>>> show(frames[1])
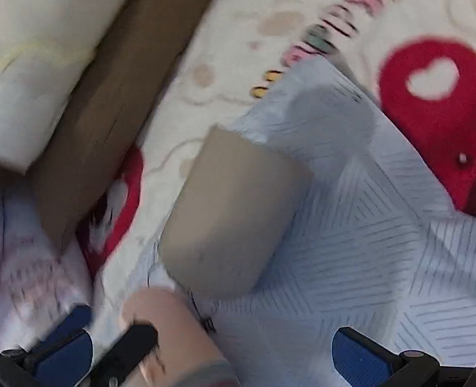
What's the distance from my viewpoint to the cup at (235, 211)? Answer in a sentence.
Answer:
The cup at (235, 211) sits about 217 mm away.
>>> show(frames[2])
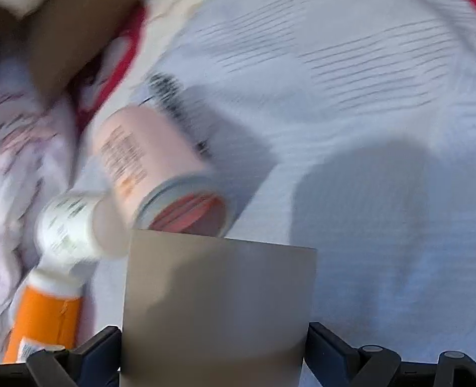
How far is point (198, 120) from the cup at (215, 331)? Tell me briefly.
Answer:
roughly 187 mm
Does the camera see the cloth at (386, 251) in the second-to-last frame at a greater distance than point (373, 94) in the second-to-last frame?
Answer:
no
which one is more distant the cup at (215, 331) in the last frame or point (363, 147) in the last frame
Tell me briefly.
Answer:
Probably point (363, 147) in the last frame.
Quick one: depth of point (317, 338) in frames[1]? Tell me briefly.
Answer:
223 mm or so.
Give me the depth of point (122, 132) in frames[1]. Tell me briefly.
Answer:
441 mm from the camera.
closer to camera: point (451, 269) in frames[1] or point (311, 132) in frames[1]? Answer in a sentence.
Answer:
Point (451, 269) in frames[1] is closer to the camera.
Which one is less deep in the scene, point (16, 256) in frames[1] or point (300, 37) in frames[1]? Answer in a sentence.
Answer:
It looks like point (300, 37) in frames[1] is nearer.
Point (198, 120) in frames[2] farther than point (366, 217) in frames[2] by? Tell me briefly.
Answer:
About 90 mm.
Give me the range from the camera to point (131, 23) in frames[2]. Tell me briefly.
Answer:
Looks like 418 mm.
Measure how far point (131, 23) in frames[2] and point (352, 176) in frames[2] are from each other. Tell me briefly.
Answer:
Looks like 363 mm.
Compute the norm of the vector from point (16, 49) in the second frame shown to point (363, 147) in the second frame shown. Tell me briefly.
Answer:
Somewhere around 529 mm.
